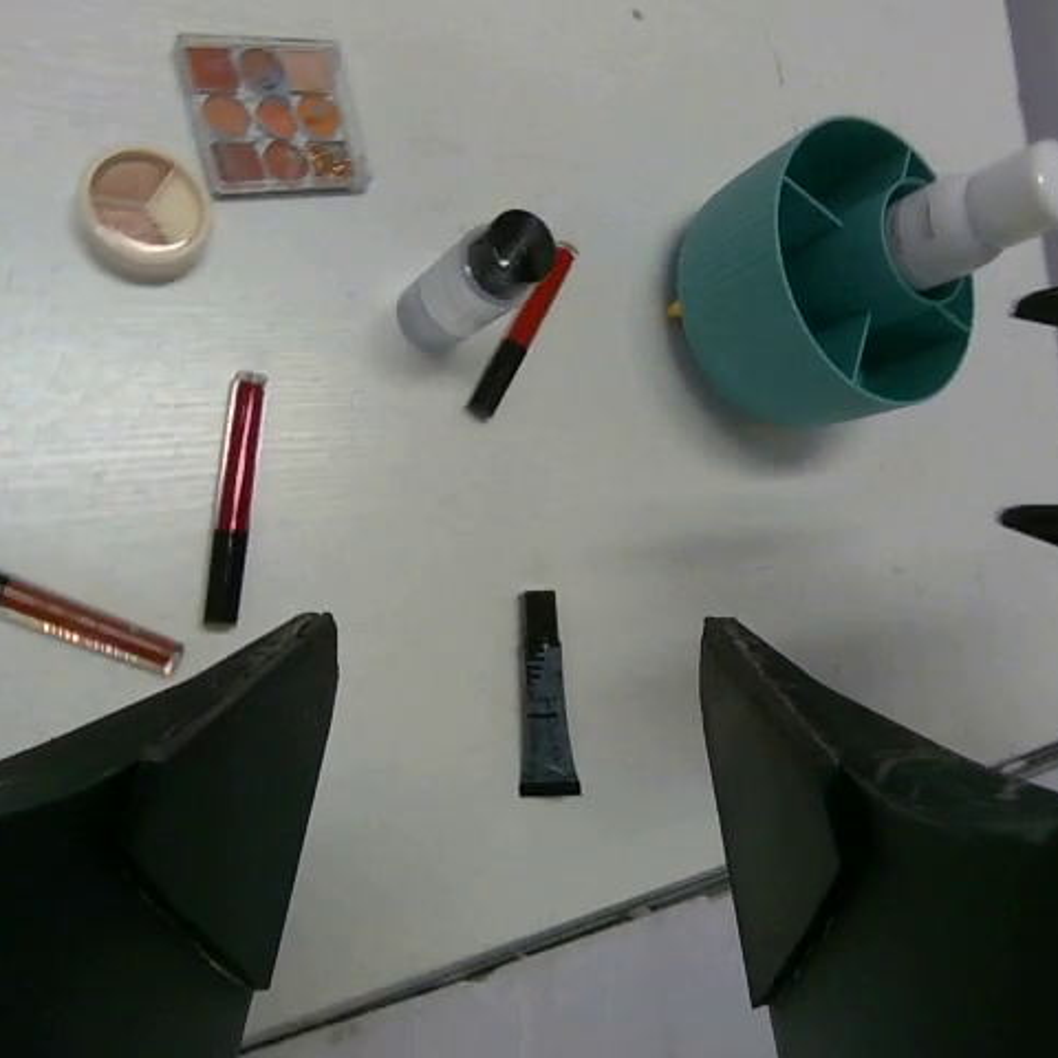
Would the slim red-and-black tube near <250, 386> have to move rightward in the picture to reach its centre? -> yes
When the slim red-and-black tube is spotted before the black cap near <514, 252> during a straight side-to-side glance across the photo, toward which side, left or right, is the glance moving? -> right
